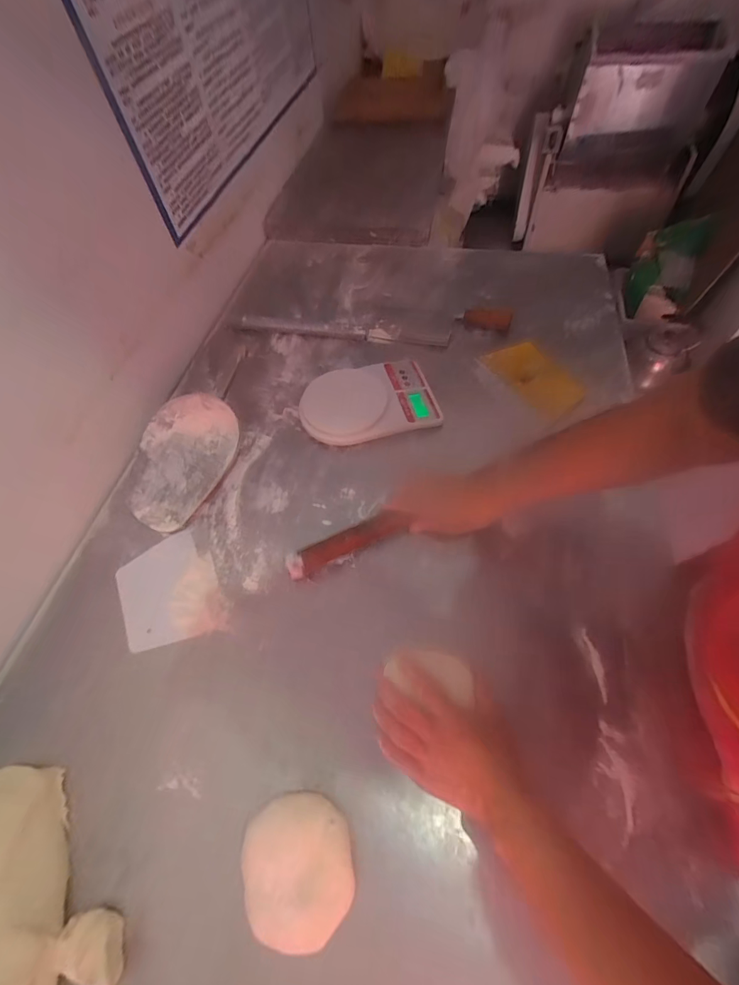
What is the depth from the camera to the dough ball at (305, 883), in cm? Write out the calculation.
Edges: (298, 791), (298, 956)
Actual span across the view: about 14.7 cm
Apparent span = 956 - 791 = 165 px
Focal length: about 390 px
Depth = focal length * actual span / apparent span = 390 * 14.7 / 165 = 34.7 cm
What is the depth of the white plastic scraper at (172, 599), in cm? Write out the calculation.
Edges: (120, 605), (217, 576)
Actual span across the view: about 13.1 cm
Apparent span = sqrt((217 - 120)^2 + (605 - 576)^2) = 101 px
Depth = focal length * actual span / apparent span = 390 * 13.1 / 101 = 50.6 cm
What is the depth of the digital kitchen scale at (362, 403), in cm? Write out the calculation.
Edges: (299, 420), (431, 390)
Actual span across the view: about 22.4 cm
Apparent span = sqrt((431 - 299)^2 + (420 - 390)^2) = 135 px
Depth = focal length * actual span / apparent span = 390 * 22.4 / 135 = 64.7 cm
